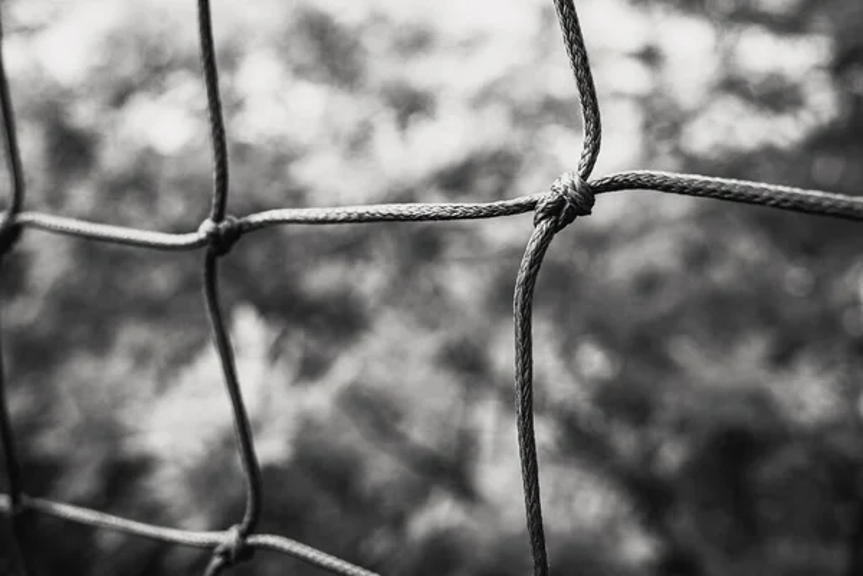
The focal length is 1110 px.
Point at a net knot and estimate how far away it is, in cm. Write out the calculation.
Pixel: (565, 200)
Opposite edges: (534, 225), (587, 183)
Apparent size = √((587 - 534)² + (225 - 183)²) = 68 px
True size ≈ 1.6 cm
Distance from the camera = focal length × true size / apparent size = 1110 × 1.6 / 68 = 26.1 cm
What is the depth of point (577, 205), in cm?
26.2
